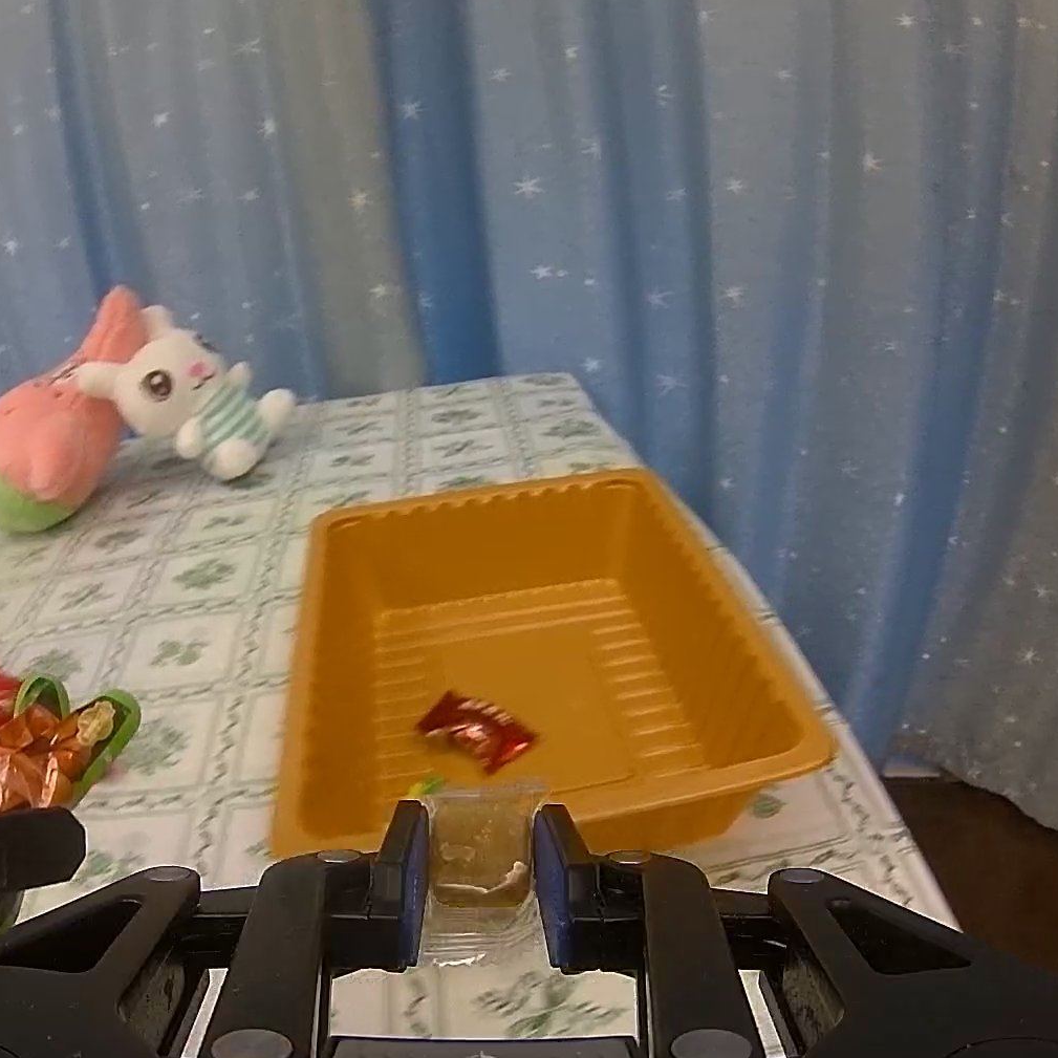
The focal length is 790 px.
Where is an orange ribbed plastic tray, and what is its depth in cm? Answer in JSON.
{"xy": [693, 634], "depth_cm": 38.2}
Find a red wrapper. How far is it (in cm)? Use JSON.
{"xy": [478, 731], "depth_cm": 37.4}
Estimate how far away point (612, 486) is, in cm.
47.3
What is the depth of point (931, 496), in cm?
88.0
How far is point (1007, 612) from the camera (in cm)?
100.4
